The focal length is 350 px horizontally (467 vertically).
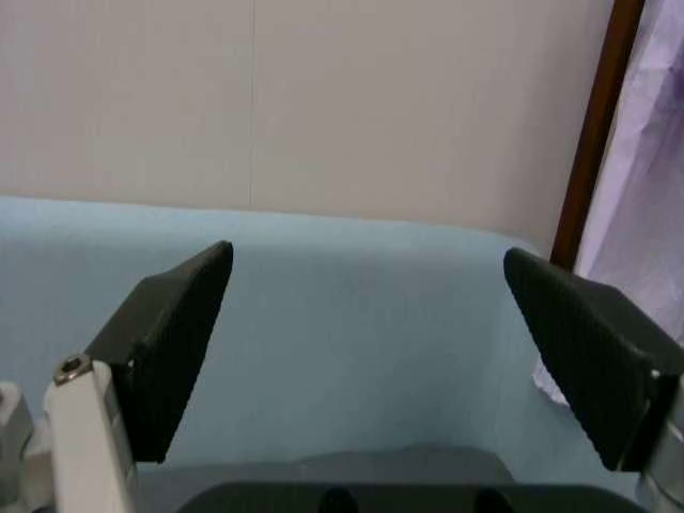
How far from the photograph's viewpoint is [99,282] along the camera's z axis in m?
0.616

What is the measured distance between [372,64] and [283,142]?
0.642 ft

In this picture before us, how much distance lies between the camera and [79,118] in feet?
1.834

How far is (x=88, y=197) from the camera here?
1.950ft

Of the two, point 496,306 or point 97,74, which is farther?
point 496,306

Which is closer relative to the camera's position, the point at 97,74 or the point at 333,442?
the point at 97,74

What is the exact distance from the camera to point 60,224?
58.0 centimetres

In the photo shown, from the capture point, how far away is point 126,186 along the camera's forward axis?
599 millimetres

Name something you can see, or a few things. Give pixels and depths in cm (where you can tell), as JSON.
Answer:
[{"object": "pale blue backrest", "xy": [353, 352], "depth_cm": 72.4}, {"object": "brown wooden post", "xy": [593, 129]}]

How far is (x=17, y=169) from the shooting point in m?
0.560

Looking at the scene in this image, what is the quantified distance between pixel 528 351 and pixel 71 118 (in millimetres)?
914

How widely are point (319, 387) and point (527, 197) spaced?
0.567 m

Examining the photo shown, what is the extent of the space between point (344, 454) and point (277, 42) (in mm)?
645

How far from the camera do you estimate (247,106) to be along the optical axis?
0.612 metres

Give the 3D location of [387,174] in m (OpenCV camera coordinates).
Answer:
(0.097, -0.126, 0.695)

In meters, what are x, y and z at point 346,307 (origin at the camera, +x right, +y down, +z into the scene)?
(0.016, 0.074, 0.701)

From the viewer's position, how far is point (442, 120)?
69.3cm
